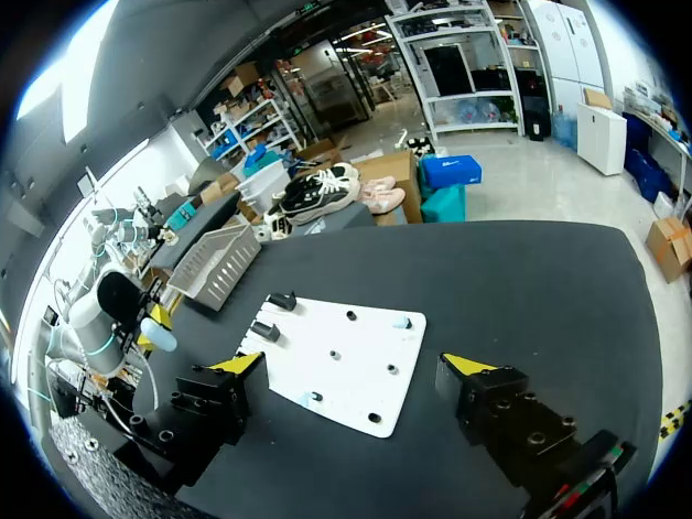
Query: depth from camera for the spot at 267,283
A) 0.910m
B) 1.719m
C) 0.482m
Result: C
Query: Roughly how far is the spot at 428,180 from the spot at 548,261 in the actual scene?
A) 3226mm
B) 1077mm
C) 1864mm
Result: B
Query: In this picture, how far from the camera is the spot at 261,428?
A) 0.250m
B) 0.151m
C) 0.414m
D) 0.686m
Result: A
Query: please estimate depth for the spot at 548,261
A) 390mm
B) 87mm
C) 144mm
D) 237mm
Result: D
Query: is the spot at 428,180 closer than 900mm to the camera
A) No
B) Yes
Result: A
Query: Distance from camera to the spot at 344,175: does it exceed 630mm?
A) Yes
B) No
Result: A
